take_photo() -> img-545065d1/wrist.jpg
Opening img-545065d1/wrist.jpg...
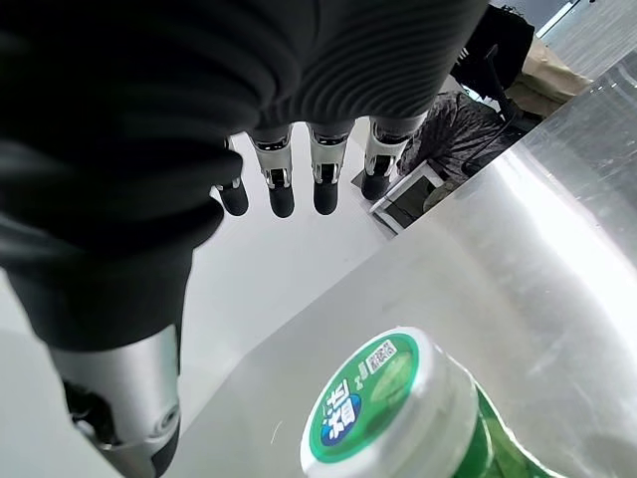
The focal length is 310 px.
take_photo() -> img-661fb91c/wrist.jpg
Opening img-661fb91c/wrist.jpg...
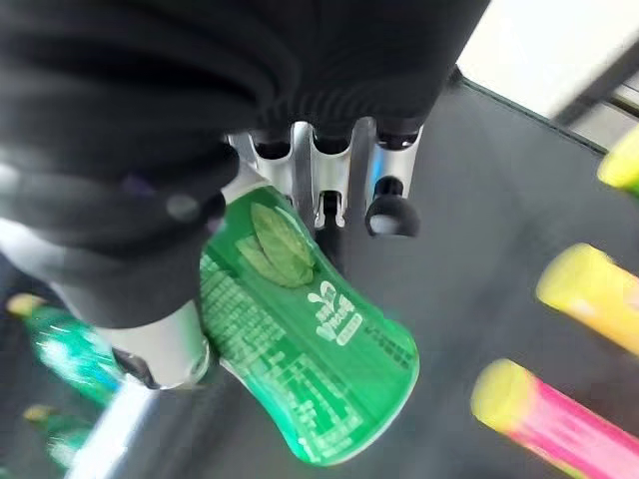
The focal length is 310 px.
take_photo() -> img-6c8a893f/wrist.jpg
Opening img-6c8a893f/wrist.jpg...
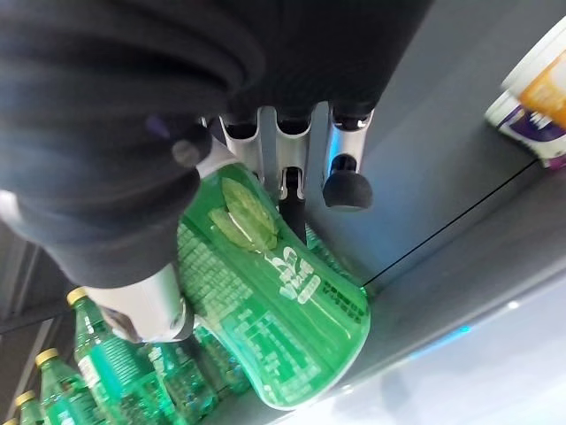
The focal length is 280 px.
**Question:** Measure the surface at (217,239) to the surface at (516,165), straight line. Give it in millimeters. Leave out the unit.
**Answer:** 359

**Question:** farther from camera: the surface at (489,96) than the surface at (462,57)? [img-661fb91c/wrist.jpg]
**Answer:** No.

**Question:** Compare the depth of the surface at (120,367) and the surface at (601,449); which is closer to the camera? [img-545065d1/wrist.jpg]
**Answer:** surface at (120,367)

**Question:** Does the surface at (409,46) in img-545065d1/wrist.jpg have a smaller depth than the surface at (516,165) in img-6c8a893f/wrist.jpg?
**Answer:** Yes.

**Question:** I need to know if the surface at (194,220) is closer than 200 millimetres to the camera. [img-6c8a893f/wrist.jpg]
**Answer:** Yes.

